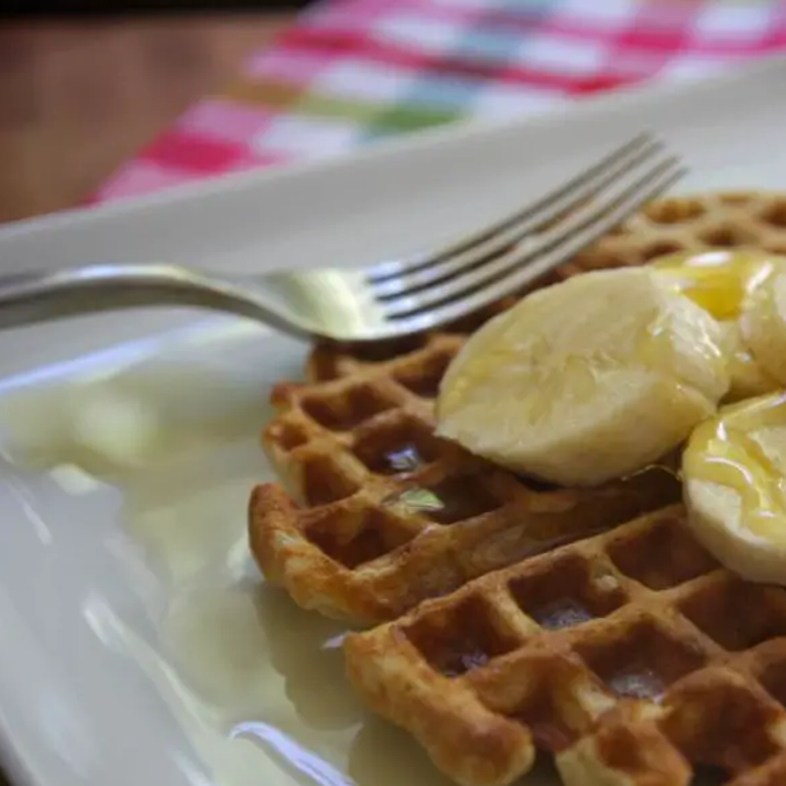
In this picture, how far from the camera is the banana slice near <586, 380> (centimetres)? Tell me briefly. It's about 27.8 cm away.
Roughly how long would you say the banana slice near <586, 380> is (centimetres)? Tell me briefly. About 3.8 cm.
